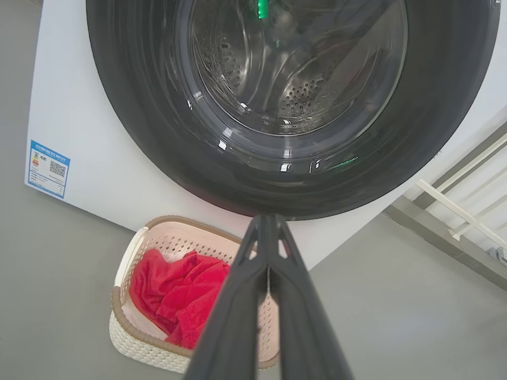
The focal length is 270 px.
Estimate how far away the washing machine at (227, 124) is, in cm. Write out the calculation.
Real size ≈ 72.2 cm
Edge pixels: (29, 124), (483, 124)
Size in pixels = 483 − 29 = 454 px
Distance from the camera = focal length × real size ÷ size in pixels = 270 × 72.2 ÷ 454 = 42.9 cm
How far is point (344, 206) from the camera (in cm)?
45.5
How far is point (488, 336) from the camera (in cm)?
126.7
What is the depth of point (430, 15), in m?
0.30
